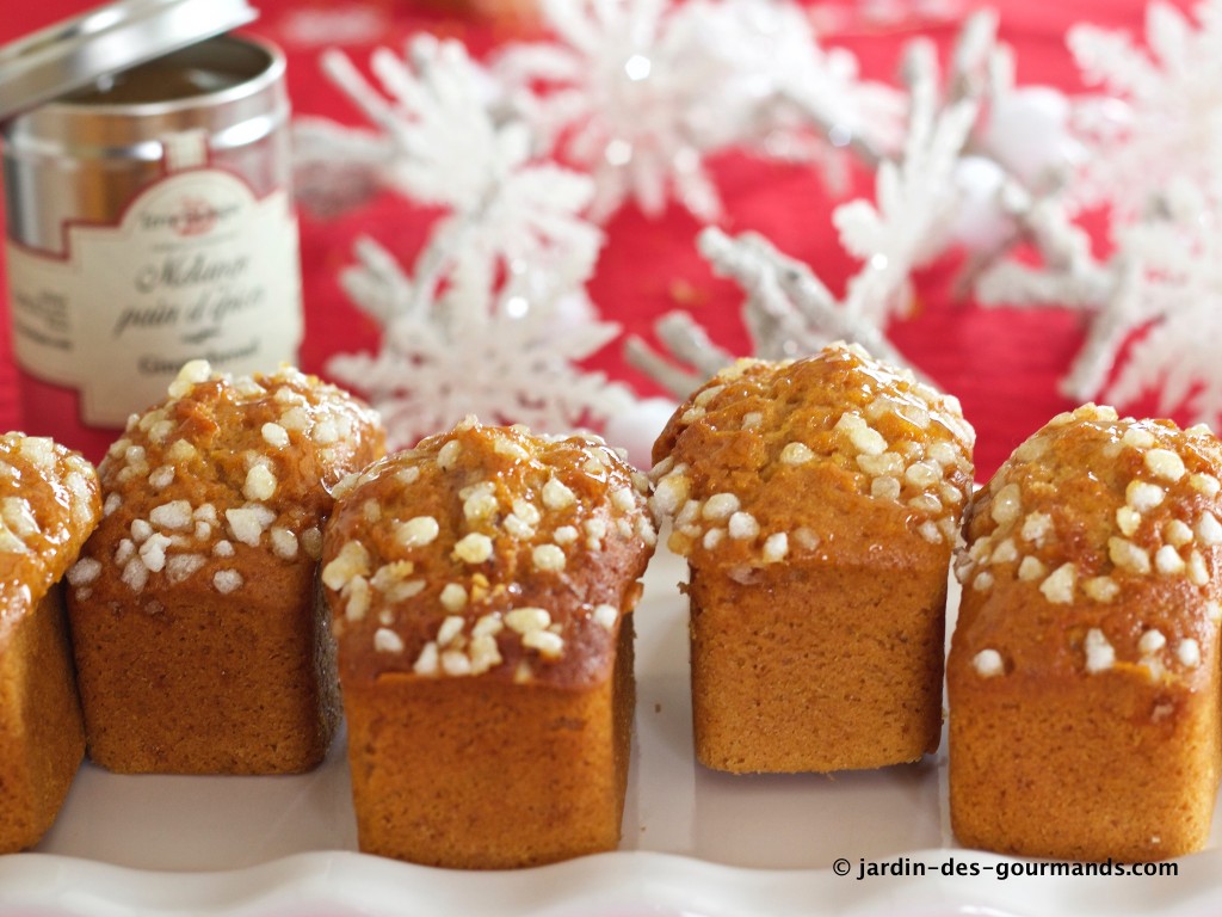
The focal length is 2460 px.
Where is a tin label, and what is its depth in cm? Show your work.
Location: (159, 294)
Edges: (14, 350), (296, 242)
Span in the image = √((296 − 14)² + (350 − 242)²) = 302 px
True span ≈ 6.0 cm
Depth = focal length × true span ÷ span in the image = 2460 × 6.0 ÷ 302 = 48.9 cm
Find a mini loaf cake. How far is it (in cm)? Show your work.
Location: (488, 646)
Edges: (480, 866), (495, 429)
Span in the image = √((495 − 480)² + (866 − 429)²) = 437 px
True span ≈ 6.7 cm
Depth = focal length × true span ÷ span in the image = 2460 × 6.7 ÷ 437 = 37.7 cm
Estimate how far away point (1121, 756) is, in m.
0.37
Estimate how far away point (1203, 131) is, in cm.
54.0
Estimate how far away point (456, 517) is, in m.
0.38
